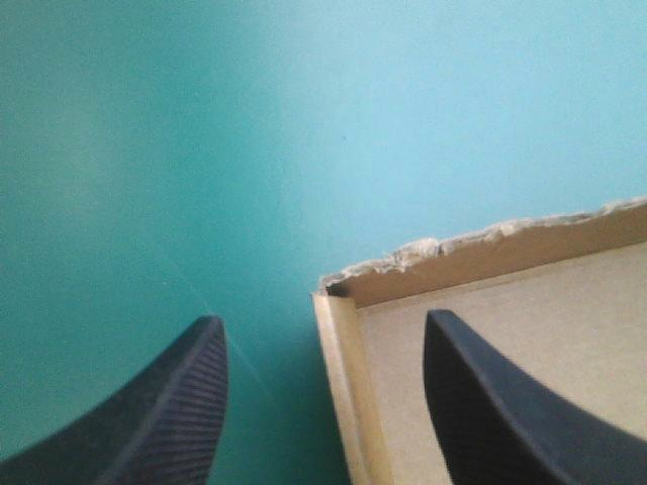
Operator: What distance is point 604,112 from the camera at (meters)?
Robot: It's roughly 0.245 m from the lens.
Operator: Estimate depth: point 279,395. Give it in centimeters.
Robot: I'd estimate 22.3 cm.
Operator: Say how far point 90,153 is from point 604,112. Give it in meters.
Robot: roughly 0.253 m
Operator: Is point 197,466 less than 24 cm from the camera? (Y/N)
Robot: Y
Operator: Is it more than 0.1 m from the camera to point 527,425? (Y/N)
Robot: N
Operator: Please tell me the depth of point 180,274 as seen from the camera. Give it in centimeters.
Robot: Roughly 23.7 cm from the viewpoint.
